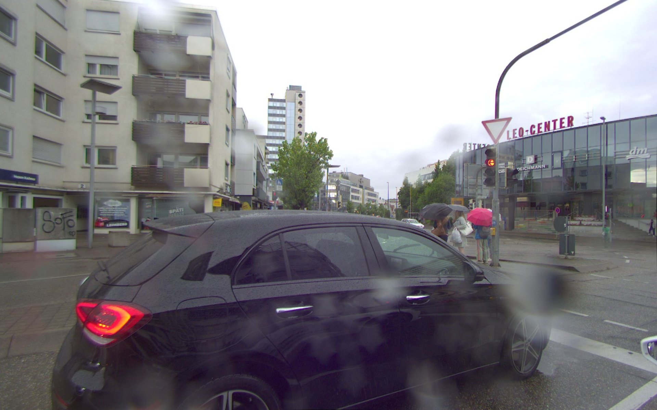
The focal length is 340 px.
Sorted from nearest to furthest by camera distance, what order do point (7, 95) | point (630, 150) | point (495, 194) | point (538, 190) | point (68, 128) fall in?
point (7, 95) < point (68, 128) < point (630, 150) < point (538, 190) < point (495, 194)

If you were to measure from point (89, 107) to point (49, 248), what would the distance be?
5.25 metres

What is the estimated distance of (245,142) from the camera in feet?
106

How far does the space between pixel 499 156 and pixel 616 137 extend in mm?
36140

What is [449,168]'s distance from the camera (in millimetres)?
73283

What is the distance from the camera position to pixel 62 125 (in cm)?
2096

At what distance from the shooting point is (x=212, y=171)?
74.3 ft

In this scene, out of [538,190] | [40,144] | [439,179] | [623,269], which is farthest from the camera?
[439,179]

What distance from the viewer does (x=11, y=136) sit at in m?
17.1

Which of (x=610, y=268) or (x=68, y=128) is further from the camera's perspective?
(x=68, y=128)

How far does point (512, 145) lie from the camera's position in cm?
975

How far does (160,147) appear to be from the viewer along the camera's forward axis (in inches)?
913

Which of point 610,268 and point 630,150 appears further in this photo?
point 630,150

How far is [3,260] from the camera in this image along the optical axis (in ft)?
36.6

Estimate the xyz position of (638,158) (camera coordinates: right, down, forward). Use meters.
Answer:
(31.22, -4.83, 34.22)

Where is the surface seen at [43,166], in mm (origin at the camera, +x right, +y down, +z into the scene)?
(-16577, -2285, 19451)

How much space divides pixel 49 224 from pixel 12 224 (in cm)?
98

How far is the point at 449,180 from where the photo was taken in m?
68.2

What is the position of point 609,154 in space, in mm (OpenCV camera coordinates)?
(29647, -5453, 35890)

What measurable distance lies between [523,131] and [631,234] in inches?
1472

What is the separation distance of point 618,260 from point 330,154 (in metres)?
23.8

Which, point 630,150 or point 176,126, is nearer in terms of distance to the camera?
point 176,126

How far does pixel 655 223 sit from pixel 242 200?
4405cm
